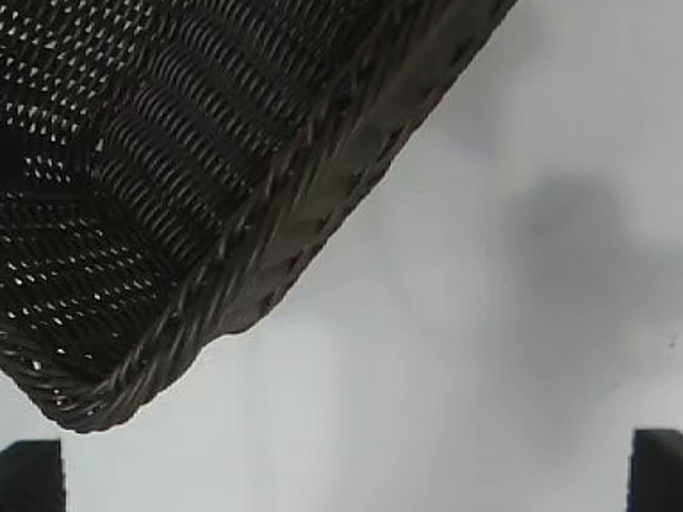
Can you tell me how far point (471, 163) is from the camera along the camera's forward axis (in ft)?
1.167

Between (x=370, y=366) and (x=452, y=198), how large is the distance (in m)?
0.073

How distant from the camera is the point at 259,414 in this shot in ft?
1.215

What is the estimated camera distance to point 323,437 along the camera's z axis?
357 millimetres

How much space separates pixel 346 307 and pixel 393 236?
0.112 ft

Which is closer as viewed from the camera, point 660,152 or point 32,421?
point 660,152

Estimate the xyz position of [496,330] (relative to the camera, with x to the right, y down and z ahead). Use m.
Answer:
(0.057, 0.028, 0.338)

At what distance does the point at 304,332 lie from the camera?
0.370m

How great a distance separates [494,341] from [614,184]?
7.1 cm

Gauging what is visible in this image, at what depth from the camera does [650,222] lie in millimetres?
324

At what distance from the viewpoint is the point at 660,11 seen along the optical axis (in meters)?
0.337

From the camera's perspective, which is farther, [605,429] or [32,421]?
[32,421]

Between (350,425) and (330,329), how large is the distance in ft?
0.128

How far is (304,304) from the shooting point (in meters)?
0.372

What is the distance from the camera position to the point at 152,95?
391 millimetres

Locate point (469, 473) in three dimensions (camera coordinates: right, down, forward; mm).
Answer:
(46, 79, 331)

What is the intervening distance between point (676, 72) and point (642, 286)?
7.8cm

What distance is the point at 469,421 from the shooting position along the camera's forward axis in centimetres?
33.5

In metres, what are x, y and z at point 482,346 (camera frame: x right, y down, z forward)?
(0.052, 0.034, 0.339)

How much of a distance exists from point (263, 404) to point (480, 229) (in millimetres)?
112
